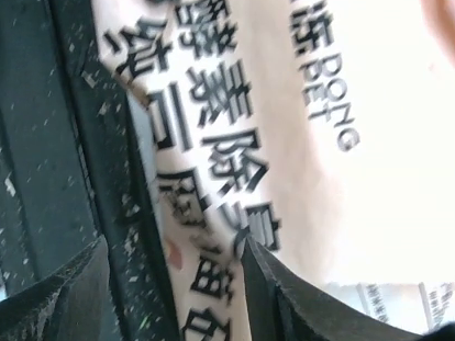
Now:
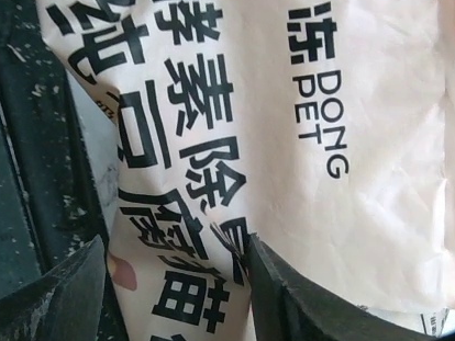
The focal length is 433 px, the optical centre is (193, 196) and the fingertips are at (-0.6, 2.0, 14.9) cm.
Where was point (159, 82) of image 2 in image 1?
[183, 86]
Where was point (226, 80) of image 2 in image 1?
[245, 82]
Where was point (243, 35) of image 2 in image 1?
[254, 42]
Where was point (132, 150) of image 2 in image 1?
[158, 136]
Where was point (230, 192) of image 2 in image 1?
[255, 178]
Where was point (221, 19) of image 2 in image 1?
[236, 33]
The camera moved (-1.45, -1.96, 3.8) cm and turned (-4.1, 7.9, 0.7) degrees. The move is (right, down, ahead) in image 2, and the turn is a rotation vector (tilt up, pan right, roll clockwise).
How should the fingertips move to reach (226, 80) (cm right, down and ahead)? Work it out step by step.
Same point in image 1: (245, 82)
Lens distortion: small
Corrected for the turn = (245, 82) rotated by (4.1, -7.9, -0.7) degrees = (184, 49)
Parallax in x = 184 - 226 = -42 px
Pixels from centre = 184 - 193 = -9 px
Depth = (focal length × move right - pixels from centre × move ahead) / parallax = (433 × (-1.45) - (-9) × 3.8) / (-42) = (-627.85 - (-34.2)) / (-42) = -593.65 / (-42) = 14.1 cm
Right of the camera = (x - centre x) × depth / focal length = (226 - 193) × 14.1 / 433 = 1.1 cm
Down from the camera = (y - centre y) × depth / focal length = (80 - 196) × 14.1 / 433 = -3.8 cm
Offset = (right, down, depth) - fingertips = (1.1, -3.8, 14.1) - (-0.6, 2.0, 14.9) = (1.7, -5.8, -0.8) cm
Between the fingers? no
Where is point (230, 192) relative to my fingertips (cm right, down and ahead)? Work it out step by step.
Same point in image 1: (255, 178)
Lens distortion: small
Corrected for the turn = (255, 178) rotated by (4.1, -7.9, -0.7) degrees = (195, 147)
Parallax in y = 147 - 192 = -45 px
Pixels from centre = 147 - 196 = -49 px
Depth = (focal length × move down - pixels from centre × move ahead) / parallax = (433 × (-1.96) - (-49) × 3.8) / (-45) = (-848.68 - (-186.2)) / (-45) = -662.48 / (-45) = 14.7 cm
Right of the camera = (x - centre x) × depth / focal length = (230 - 193) × 14.7 / 433 = 1.3 cm
Down from the camera = (y - centre y) × depth / focal length = (192 - 196) × 14.7 / 433 = -0.1 cm
Offset = (right, down, depth) - fingertips = (1.3, -0.1, 14.7) - (-0.6, 2.0, 14.9) = (1.9, -2.1, -0.2) cm
Between the fingers? maybe
